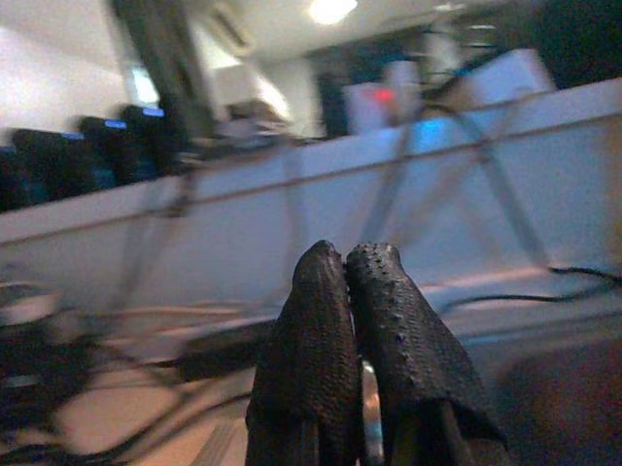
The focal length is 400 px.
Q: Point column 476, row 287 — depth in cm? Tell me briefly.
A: Looks like 46.7 cm.
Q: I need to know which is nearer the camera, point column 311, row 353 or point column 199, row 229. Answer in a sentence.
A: That would be point column 311, row 353.
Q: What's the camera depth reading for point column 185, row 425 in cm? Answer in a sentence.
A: It's about 37.2 cm away.
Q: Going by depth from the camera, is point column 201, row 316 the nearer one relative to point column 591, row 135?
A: no
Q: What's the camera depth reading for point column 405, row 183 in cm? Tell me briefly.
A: Around 43.8 cm.
